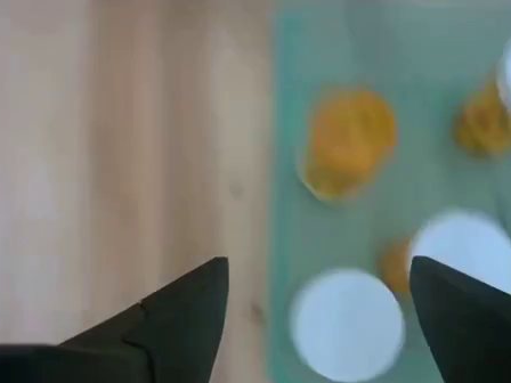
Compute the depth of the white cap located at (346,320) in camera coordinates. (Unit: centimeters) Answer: About 15.0 cm.
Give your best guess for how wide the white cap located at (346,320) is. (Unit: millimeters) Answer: About 46 mm.
